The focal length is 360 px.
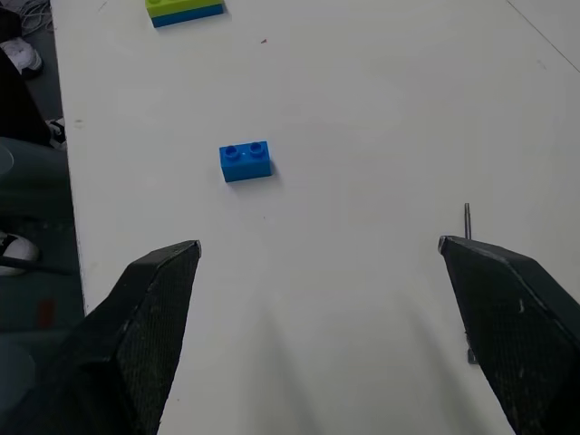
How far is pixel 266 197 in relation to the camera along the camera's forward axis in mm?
234

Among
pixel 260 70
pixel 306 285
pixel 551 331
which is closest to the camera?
pixel 551 331

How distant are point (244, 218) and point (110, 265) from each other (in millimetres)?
85

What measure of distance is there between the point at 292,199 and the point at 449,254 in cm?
14.1

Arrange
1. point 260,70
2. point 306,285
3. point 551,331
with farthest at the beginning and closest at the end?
point 260,70 → point 306,285 → point 551,331

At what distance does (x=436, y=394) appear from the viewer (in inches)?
6.83

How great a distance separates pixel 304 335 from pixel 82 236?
0.150 metres

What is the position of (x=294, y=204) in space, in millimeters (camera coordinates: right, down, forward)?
(6, -8, 231)

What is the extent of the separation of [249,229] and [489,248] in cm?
15.6

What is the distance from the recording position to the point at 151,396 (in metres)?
0.067

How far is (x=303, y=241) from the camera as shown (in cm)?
22.0

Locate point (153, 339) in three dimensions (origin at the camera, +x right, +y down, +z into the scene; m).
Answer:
(-0.025, 0.023, 0.068)

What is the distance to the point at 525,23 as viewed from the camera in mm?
310

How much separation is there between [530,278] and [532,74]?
291 millimetres

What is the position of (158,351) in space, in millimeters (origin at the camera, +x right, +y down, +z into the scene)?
(-25, 26, 70)

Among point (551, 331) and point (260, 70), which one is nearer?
point (551, 331)

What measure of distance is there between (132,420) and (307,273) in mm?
155

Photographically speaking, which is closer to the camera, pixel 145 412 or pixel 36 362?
pixel 145 412

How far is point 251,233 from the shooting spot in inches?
8.78

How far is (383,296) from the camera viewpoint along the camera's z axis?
7.92 inches

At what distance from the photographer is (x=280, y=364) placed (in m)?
0.187

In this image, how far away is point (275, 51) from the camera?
0.958ft

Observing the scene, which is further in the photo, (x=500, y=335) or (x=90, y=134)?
(x=90, y=134)
